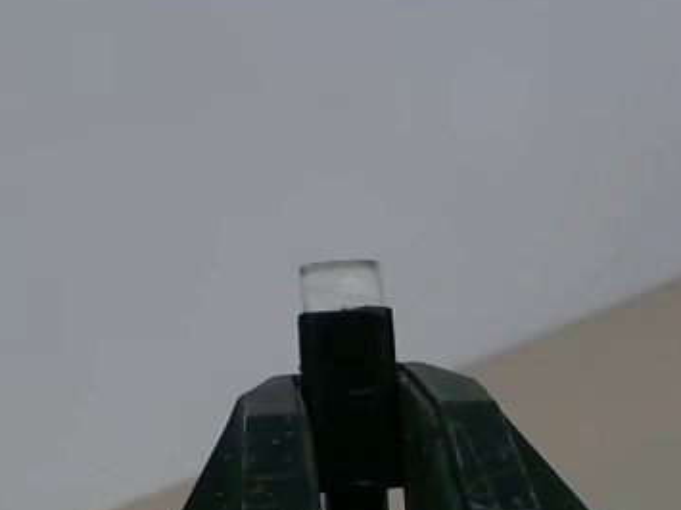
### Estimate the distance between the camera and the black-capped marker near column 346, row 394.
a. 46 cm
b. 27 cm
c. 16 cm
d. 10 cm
d

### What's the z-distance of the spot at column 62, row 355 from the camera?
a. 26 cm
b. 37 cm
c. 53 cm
c

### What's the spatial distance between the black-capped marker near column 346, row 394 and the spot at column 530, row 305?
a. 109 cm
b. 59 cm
b

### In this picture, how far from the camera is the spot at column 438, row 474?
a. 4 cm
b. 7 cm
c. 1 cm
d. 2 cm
b

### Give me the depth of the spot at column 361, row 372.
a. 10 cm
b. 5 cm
a

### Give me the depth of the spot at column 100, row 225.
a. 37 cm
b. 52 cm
b

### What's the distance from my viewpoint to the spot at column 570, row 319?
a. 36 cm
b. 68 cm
b

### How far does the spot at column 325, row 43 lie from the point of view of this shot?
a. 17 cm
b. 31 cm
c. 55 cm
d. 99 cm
c

